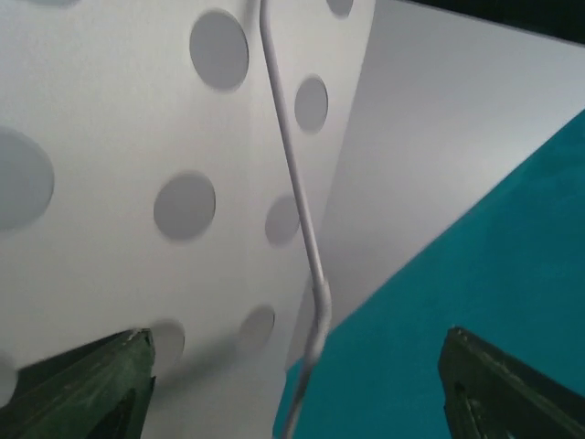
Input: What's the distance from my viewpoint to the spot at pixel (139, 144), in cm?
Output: 8.5
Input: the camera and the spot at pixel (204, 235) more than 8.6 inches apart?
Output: No
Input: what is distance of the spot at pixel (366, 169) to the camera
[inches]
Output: 22.0
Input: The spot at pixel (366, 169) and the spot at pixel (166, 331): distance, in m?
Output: 0.494
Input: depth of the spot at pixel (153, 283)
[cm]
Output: 9.7
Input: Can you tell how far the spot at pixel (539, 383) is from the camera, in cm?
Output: 6.3
